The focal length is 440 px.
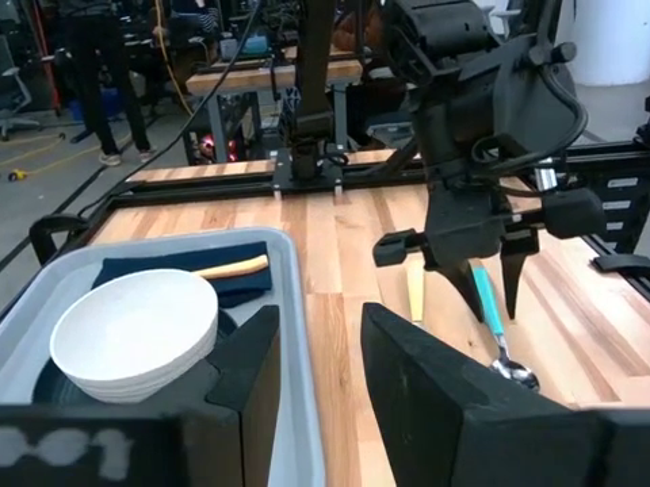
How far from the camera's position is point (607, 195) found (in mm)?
802

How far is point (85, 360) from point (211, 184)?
49.4 centimetres

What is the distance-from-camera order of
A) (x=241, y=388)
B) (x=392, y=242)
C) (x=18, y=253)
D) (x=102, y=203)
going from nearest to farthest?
1. (x=241, y=388)
2. (x=392, y=242)
3. (x=102, y=203)
4. (x=18, y=253)

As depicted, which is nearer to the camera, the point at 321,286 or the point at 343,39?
the point at 321,286

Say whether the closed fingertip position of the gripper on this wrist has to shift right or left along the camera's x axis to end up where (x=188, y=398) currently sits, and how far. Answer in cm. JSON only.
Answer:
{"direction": "left", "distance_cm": 1.9}

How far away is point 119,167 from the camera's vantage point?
3.43 meters

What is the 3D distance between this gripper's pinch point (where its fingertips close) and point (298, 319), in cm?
36.1

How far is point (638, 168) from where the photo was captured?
77.8cm

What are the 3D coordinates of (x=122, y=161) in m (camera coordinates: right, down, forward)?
(-1.699, -0.687, 3.532)

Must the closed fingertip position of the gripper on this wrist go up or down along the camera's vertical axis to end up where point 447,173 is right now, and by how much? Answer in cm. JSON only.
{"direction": "up", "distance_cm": 7.7}

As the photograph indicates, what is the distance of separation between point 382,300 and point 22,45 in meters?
5.30

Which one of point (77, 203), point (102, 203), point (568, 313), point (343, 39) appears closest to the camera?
point (568, 313)

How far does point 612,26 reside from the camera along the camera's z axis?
3.69m

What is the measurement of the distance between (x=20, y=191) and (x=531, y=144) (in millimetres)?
3745

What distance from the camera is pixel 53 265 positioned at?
0.57 metres

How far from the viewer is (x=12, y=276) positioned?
2.13 metres

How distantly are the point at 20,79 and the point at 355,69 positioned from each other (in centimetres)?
430.2

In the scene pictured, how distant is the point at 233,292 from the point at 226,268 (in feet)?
0.12

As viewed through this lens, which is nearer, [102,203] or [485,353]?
[485,353]

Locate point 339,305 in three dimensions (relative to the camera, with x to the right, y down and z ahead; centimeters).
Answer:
(1.5, 7.2, 51.4)

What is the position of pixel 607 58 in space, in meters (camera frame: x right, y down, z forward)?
(2.302, -1.515, 3.805)

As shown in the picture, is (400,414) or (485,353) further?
(485,353)

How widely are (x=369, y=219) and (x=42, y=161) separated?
4.05m

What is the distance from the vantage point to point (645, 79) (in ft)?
12.80

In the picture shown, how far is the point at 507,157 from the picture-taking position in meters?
0.33

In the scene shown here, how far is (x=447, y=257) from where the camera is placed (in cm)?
35.4

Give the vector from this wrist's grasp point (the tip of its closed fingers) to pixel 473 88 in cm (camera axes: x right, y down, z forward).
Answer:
(10.4, -13.0, 21.2)
